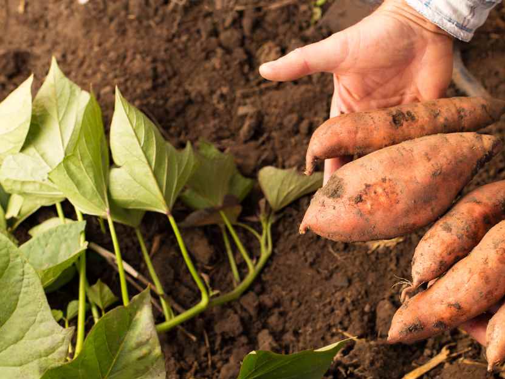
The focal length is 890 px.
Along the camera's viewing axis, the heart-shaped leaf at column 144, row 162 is 29.0 inches out.
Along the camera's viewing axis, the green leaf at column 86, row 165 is 28.5 inches out.
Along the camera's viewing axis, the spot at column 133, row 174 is 29.3 inches out.
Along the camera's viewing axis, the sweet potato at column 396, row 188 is 26.4 inches out.
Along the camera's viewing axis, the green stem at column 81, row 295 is 28.4 inches out.
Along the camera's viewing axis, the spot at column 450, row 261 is 26.1 inches out.
